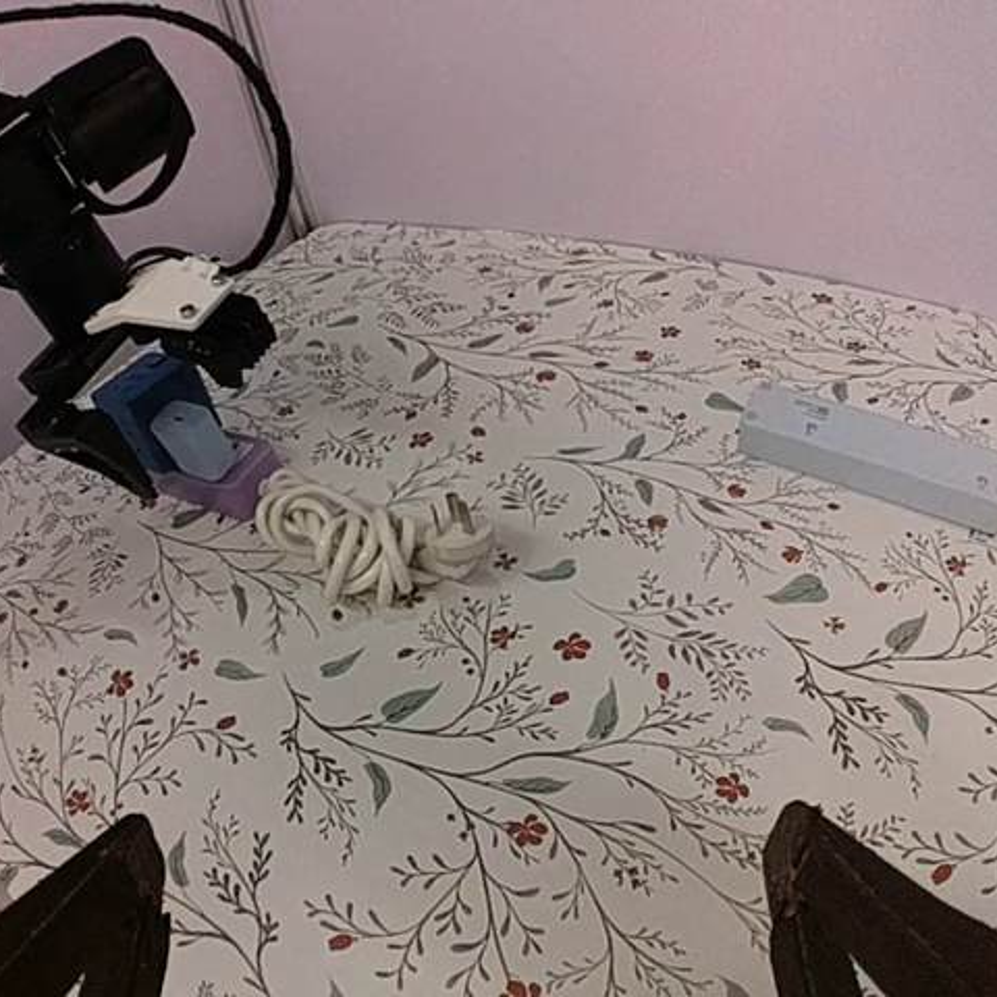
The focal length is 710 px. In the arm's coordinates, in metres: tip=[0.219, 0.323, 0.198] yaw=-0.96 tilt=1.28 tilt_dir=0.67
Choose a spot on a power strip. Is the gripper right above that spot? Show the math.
Power strip: pixel (939, 476)
Going straight down, the gripper lands: below the picture
Gap right in the picture ≈ 0.238 m
Gap up in the picture ≈ 0.215 m
Picture right, in the arm's axes = (cos(yaw), sin(yaw)) = (cos(-0.96), sin(-0.96)) = (0.574, -0.819)
Picture up, in the arm's axes = (-sin(yaw), cos(yaw)) = (0.819, 0.574)
Move = gap right × picture right + gap up × picture up = 0.238 × (0.574, -0.819) + 0.215 × (0.819, 0.574) = (0.313, -0.072) m
Target = tip + move = (0.219, 0.323) + (0.313, -0.072) = (0.532, 0.251) m
Distance to move = √(0.313² + (-0.072)²) = 0.321 m
Lined up (within 0.02 m)? 0.321 ≥ 0.02, so no
